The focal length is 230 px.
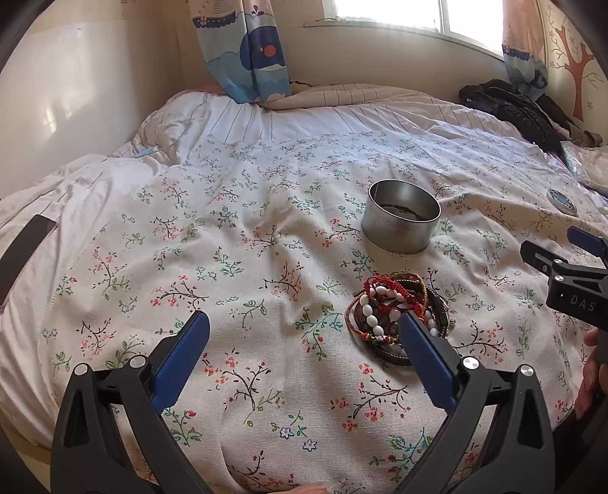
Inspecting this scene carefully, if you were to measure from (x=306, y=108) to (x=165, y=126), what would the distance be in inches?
21.46

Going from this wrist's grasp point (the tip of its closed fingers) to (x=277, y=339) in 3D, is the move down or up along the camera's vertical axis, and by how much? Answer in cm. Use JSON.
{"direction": "down", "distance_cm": 4.6}

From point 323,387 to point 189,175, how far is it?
17.85 inches

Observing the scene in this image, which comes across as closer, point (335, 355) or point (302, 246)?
point (335, 355)

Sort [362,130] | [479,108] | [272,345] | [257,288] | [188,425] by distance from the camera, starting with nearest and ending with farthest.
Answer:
[188,425], [272,345], [257,288], [362,130], [479,108]

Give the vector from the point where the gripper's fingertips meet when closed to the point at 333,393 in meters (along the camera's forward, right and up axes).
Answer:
(0.008, 0.022, -0.066)

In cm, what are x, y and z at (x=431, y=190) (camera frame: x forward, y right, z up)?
(34.9, 22.2, 9.8)

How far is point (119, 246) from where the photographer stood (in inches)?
9.52

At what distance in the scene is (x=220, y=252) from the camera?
29.0cm

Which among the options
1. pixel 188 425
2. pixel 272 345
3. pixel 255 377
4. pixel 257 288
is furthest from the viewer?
pixel 257 288

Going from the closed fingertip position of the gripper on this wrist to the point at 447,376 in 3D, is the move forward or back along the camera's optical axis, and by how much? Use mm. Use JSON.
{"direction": "back", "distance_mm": 72}

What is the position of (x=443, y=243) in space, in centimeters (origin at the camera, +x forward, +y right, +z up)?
(26.2, 18.2, 0.5)

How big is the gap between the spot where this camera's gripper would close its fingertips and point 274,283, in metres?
0.123

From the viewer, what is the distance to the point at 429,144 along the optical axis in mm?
481

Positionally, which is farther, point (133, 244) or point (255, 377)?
point (133, 244)

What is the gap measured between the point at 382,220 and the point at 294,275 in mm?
118

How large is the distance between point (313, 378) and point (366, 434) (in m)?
0.057

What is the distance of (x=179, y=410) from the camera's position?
12.2 cm

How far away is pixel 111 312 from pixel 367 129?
2.379 feet

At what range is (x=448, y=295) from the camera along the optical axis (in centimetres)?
20.8

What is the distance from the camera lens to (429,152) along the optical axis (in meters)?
0.447

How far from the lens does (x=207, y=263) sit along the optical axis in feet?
0.879

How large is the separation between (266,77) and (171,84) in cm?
49.6

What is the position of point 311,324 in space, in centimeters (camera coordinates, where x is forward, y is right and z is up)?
(19.0, 0.8, -6.5)

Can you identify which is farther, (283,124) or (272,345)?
(283,124)

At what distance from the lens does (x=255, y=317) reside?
20.1 cm

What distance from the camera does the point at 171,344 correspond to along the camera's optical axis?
0.257ft
